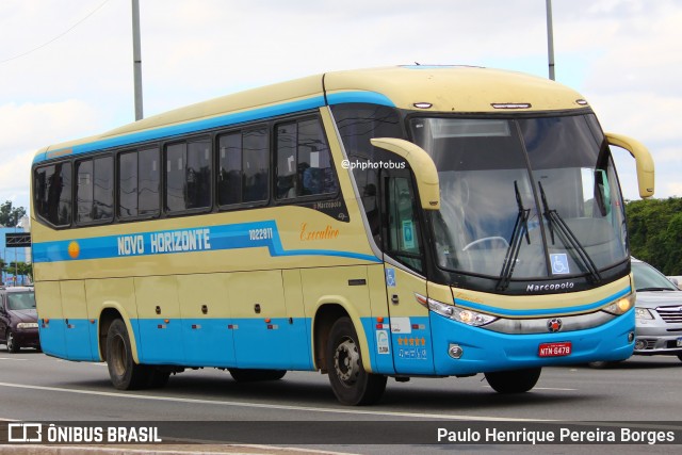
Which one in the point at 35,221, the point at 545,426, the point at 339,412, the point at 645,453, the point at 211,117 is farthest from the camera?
the point at 35,221

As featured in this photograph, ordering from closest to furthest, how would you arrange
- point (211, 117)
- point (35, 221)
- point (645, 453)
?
point (645, 453) < point (211, 117) < point (35, 221)

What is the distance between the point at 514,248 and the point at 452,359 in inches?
52.6

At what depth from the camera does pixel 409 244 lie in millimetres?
15031

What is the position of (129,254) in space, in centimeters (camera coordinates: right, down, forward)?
(-311, 39, 2081)

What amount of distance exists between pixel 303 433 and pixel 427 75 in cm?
460

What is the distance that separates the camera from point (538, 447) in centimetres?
1145

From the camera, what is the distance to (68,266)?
2255 cm

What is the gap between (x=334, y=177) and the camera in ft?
52.4

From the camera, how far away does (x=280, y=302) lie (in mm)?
17281

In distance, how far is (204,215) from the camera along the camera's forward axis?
61.5ft

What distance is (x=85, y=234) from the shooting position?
22.1 meters

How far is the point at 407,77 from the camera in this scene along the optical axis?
51.5 feet

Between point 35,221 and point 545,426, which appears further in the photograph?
point 35,221

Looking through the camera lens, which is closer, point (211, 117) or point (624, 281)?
point (624, 281)

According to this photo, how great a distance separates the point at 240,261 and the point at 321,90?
2.82m

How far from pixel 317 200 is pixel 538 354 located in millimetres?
3255

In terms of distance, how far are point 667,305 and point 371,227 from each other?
336 inches

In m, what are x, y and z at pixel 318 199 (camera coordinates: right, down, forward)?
(-0.26, -0.32, 16.30)

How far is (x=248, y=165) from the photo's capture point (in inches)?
699

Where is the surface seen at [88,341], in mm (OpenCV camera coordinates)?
(-3935, 1780, 22109)

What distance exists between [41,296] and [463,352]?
11.0m

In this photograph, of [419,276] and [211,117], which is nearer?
[419,276]
